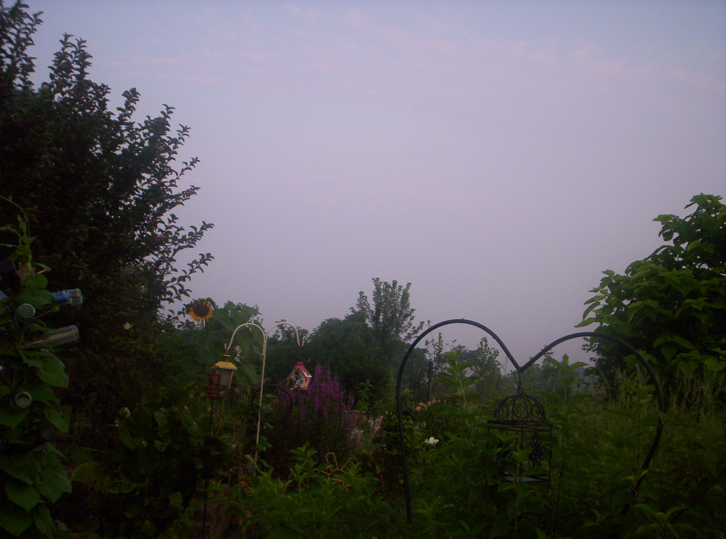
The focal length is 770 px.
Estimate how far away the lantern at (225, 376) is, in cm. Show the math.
Endpoints: (225, 361), (225, 389)
Physical size: about 20.7 cm
Size in pixels = 389 - 361 = 28 px
Depth = focal length * physical size / size in pixels = 770 * 20.7 / 28 = 569.2 cm
